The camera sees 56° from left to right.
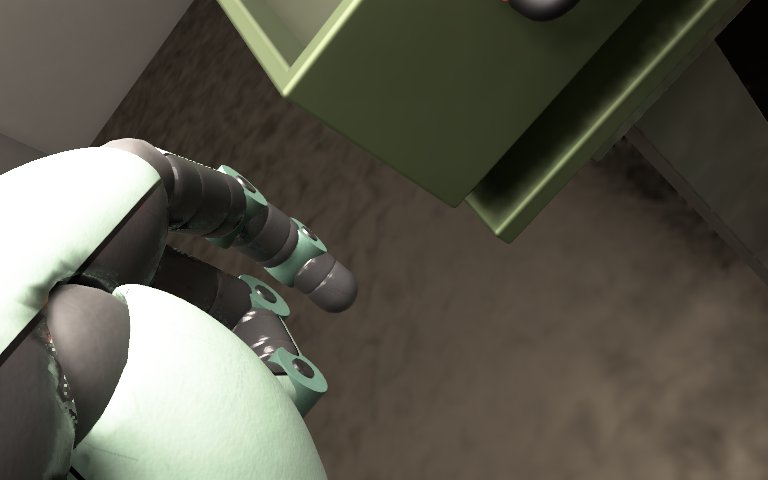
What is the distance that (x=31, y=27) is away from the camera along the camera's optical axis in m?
2.353

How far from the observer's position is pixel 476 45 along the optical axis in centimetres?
23.4

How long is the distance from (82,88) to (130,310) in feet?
8.941

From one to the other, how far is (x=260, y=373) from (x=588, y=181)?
1.118 metres

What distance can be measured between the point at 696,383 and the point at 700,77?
0.637 metres

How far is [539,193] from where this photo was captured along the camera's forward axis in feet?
0.952

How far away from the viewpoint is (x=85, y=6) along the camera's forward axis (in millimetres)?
2382

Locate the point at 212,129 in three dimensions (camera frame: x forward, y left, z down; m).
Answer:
(2.067, 0.494, -0.318)

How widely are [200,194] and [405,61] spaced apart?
11.5 centimetres

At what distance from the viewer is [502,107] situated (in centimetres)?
25.5

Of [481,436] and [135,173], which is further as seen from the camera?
[481,436]

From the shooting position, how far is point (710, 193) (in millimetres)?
465

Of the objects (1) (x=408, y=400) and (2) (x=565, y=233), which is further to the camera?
(1) (x=408, y=400)

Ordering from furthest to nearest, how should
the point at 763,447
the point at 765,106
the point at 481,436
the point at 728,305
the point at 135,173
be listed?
the point at 481,436 > the point at 765,106 > the point at 728,305 > the point at 763,447 > the point at 135,173

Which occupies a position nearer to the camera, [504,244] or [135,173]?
[135,173]

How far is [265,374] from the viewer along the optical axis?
86mm

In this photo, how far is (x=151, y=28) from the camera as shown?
2512mm

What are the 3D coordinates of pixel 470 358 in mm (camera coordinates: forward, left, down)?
(1172, -141, 194)

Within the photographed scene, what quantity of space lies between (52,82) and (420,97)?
2.577 meters

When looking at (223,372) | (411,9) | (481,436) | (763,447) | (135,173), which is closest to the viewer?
(223,372)

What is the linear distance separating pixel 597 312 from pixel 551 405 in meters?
0.152

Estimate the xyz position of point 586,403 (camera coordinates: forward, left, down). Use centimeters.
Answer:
(101.1, -28.5, 23.0)

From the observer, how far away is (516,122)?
26.2cm
